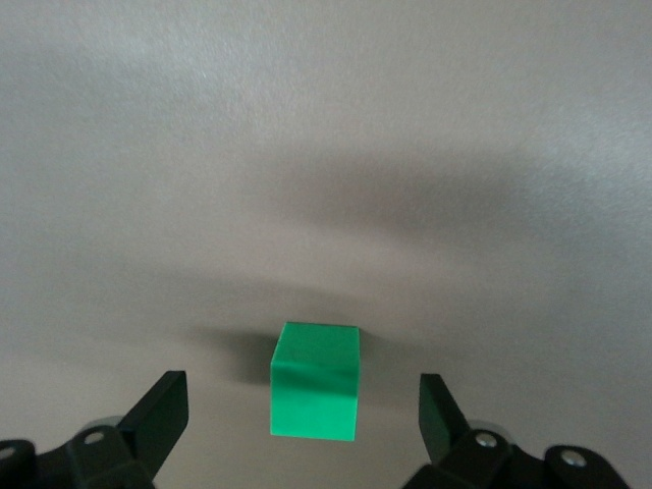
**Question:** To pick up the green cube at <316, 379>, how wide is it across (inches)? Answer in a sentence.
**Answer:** The real-world width of the green cube at <316, 379> is close to 1.3 in.

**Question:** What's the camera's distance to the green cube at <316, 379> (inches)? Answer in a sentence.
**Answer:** By my estimate, the green cube at <316, 379> is 5.9 in from the camera.

